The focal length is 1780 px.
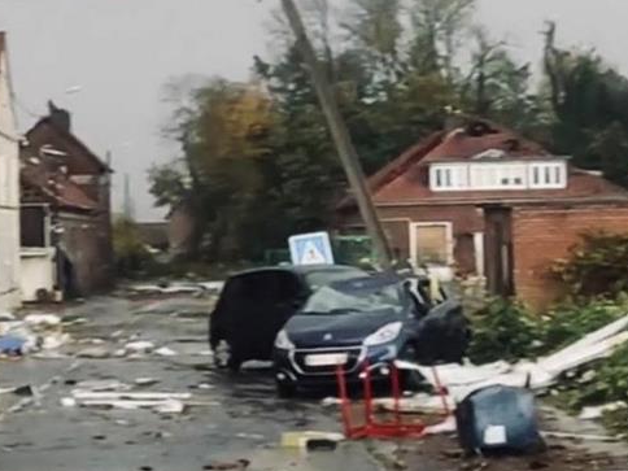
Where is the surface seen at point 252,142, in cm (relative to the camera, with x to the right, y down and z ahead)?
(-258, -392, 7460)

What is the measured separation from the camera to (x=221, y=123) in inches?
3037

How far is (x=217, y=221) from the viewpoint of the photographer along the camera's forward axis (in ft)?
249

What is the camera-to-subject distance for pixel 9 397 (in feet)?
82.6

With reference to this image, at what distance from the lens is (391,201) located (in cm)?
6818

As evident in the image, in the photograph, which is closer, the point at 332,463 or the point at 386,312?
the point at 332,463

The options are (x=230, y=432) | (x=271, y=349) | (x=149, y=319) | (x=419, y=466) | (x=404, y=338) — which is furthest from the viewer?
(x=149, y=319)

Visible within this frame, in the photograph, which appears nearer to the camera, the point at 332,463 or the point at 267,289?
the point at 332,463

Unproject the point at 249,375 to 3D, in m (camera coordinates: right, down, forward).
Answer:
(-1.02, 2.24, 28.45)

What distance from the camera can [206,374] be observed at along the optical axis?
1141 inches

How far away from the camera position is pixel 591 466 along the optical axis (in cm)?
1536

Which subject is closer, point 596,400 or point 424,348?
point 596,400

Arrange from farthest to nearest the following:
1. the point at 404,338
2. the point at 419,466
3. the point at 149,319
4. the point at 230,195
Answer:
the point at 230,195 > the point at 149,319 > the point at 404,338 > the point at 419,466

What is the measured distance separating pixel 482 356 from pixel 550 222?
437 centimetres

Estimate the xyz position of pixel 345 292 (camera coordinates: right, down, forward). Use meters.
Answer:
(0.46, 0.83, 25.85)

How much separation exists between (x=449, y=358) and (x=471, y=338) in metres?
1.70

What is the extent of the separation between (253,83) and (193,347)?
41.7 metres

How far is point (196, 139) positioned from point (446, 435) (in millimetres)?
60711

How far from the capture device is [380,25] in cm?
7280

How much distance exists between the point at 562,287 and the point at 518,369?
637 cm

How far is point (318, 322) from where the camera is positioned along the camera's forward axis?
24496mm

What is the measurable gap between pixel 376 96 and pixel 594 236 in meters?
48.2

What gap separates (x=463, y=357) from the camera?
2666cm
